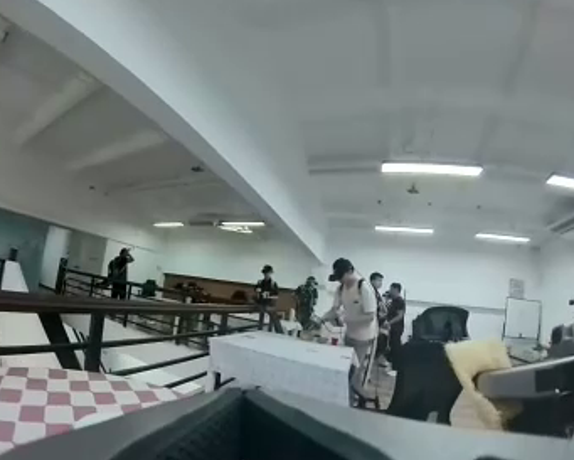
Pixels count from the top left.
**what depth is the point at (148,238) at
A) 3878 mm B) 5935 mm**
B) 5935 mm

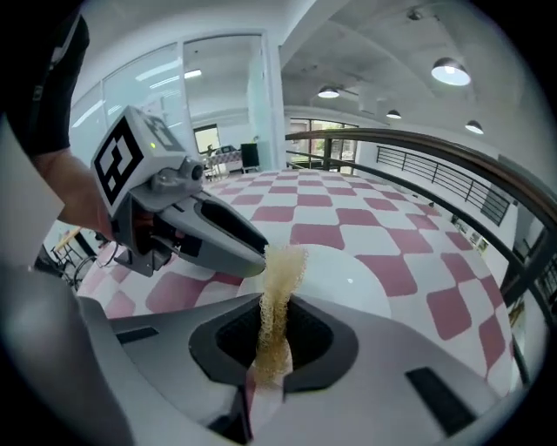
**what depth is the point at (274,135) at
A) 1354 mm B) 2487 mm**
A) 1354 mm

